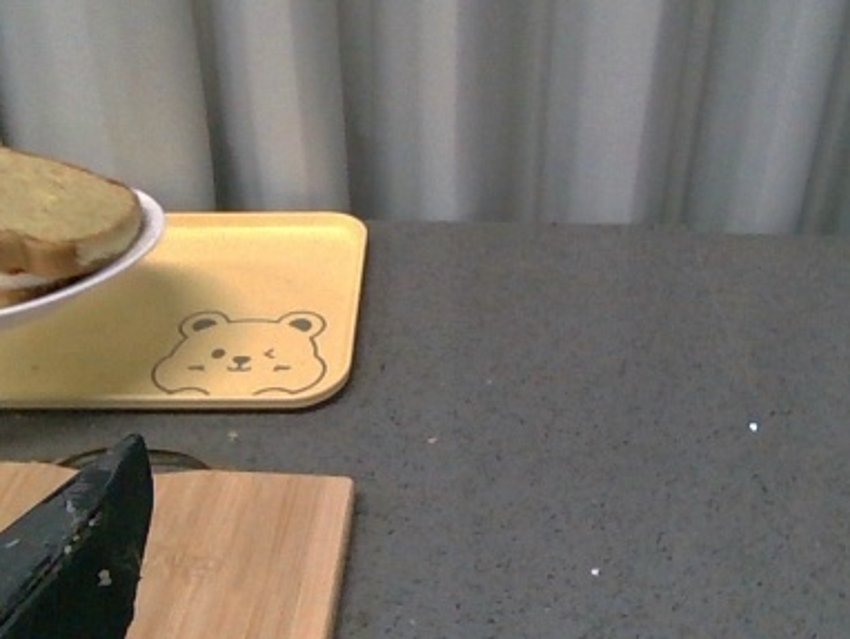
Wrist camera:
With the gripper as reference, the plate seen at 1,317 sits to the left.
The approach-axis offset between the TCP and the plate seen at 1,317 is 10.6 inches.
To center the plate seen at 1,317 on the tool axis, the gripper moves 8.2 inches to the left and 6.4 inches down.
